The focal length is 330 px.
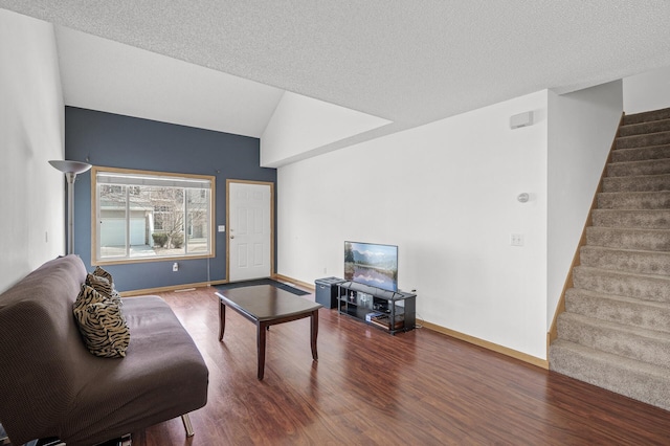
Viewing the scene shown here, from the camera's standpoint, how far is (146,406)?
5.55 ft

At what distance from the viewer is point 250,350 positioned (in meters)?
3.18

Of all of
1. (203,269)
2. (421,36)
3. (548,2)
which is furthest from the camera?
(203,269)

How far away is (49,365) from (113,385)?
316 millimetres

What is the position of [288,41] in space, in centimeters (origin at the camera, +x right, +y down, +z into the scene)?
(-30, -119, 213)

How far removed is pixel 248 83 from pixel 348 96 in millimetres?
3131

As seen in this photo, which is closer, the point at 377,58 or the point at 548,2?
the point at 548,2

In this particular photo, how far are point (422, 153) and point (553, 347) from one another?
2340 mm

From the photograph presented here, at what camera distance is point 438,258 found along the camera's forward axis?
373cm

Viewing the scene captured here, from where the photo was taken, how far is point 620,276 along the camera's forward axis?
297 cm

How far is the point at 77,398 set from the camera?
1.51 m

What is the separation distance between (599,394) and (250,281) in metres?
5.48

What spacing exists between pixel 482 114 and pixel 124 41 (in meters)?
3.12

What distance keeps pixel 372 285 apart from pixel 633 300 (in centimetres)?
241

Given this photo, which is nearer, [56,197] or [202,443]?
[202,443]

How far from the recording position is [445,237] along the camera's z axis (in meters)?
3.66

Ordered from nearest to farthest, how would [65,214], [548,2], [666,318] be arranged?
[548,2]
[666,318]
[65,214]

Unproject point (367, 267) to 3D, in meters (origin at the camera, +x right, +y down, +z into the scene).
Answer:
(0.40, 0.55, 3.99)

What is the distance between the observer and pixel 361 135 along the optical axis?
170 inches

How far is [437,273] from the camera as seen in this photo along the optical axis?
12.3 feet

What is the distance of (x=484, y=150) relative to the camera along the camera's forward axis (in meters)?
3.31

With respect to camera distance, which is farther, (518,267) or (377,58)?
(518,267)

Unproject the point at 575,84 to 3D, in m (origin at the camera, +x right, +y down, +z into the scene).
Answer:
(2.03, -1.17, 2.76)
